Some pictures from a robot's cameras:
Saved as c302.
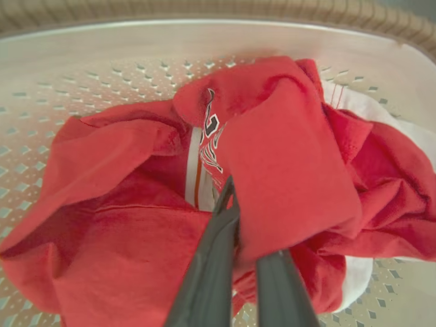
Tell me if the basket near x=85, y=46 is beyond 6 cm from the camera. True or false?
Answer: true
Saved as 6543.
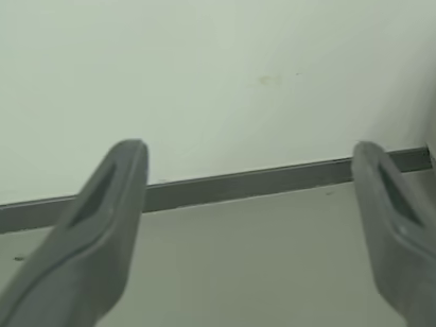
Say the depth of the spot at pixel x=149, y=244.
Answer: 74.4 cm, roughly.
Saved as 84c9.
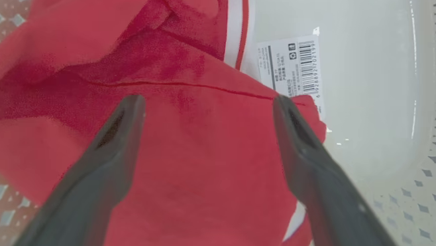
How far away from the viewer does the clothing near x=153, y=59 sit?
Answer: Roughly 18.1 cm.
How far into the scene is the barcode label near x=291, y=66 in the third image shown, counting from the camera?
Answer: The depth is 22.7 cm.
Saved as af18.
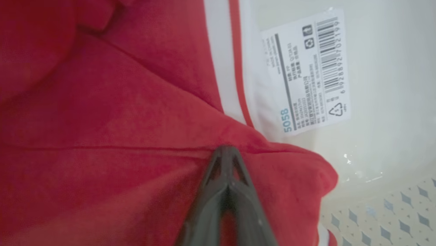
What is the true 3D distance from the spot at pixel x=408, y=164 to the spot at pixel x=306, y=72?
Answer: Around 9.5 cm, point to point.
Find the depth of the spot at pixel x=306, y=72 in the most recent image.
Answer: Maybe 12.5 cm.
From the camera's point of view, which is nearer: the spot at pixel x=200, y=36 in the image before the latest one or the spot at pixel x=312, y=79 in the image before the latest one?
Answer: The spot at pixel x=200, y=36 in the image before the latest one is nearer the lens.
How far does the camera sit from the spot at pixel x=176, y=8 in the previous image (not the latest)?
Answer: That's 17.7 cm.
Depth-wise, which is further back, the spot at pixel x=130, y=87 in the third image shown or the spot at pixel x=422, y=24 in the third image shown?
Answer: Farther: the spot at pixel x=422, y=24 in the third image shown
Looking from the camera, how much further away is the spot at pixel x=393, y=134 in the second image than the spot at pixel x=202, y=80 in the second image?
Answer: The spot at pixel x=393, y=134 in the second image is 12.9 cm farther back.
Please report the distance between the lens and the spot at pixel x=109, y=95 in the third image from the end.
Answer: The camera is 65.7 cm from the spot at pixel x=109, y=95 in the third image from the end.
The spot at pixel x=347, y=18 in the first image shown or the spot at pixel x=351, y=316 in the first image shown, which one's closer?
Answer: That's the spot at pixel x=347, y=18 in the first image shown.
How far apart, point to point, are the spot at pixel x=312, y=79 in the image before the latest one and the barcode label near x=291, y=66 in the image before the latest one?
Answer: Looks like 1.9 cm.
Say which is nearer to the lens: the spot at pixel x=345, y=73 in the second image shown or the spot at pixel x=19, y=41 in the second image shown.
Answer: The spot at pixel x=19, y=41 in the second image shown, it seems.
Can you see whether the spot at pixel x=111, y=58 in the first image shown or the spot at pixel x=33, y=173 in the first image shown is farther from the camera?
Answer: Probably the spot at pixel x=33, y=173 in the first image shown.
